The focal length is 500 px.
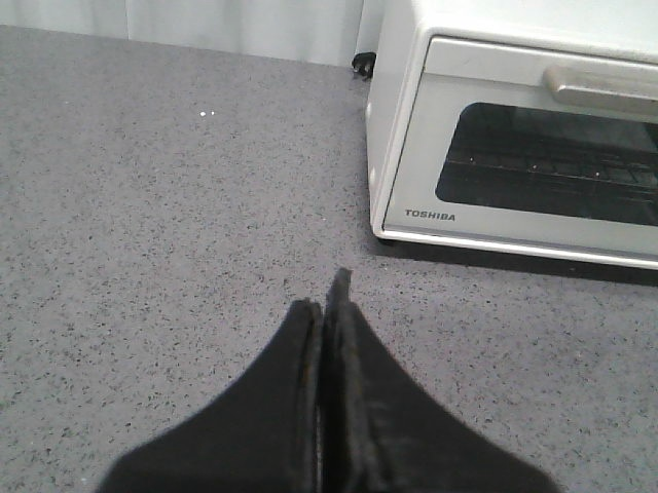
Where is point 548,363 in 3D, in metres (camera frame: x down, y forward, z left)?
(0.102, 0.371, -0.160)

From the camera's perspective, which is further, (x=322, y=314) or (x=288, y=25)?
(x=288, y=25)

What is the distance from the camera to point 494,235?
41.2 cm

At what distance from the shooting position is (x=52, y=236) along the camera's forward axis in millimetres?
409

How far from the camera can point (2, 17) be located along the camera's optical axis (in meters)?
0.685

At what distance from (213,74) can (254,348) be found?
16.91 inches

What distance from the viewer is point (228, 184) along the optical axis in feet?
1.599

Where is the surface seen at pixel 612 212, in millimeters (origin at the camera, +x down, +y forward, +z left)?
(-9, 395, -219)

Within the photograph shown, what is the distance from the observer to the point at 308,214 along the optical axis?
0.468m

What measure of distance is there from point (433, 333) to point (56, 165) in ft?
1.233

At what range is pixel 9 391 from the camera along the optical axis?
1.013ft

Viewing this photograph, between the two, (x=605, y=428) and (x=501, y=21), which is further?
(x=605, y=428)

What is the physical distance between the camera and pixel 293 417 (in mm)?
70

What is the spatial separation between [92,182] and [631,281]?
494 millimetres

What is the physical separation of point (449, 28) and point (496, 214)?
0.159m

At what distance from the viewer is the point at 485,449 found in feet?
0.211

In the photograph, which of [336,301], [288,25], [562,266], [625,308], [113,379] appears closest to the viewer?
[336,301]

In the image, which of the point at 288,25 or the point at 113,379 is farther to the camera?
the point at 288,25

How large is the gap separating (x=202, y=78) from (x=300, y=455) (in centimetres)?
64.1

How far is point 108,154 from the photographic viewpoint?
501mm

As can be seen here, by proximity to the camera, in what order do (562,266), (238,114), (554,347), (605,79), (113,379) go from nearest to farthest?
(605,79) < (113,379) < (554,347) < (562,266) < (238,114)

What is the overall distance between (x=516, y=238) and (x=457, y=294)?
6.6 centimetres

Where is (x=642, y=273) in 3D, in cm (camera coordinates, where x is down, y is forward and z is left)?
(4.5, 46.0, -28.2)
